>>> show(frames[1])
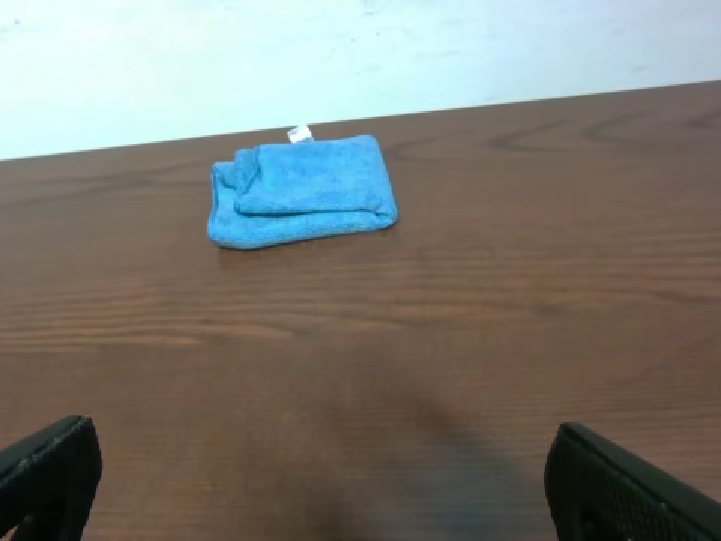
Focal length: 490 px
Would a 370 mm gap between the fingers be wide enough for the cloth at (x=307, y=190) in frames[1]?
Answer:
yes
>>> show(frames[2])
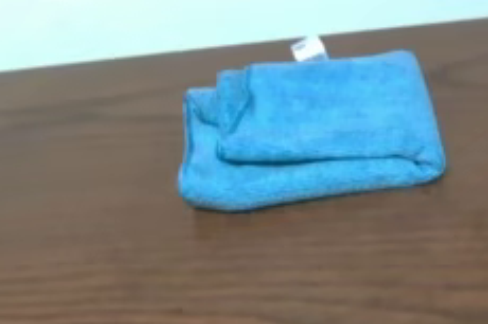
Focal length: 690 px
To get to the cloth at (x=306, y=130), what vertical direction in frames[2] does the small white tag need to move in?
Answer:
down
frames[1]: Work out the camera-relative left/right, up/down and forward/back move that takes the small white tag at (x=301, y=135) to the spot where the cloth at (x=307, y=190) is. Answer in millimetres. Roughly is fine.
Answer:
right 8 mm, down 66 mm and back 71 mm
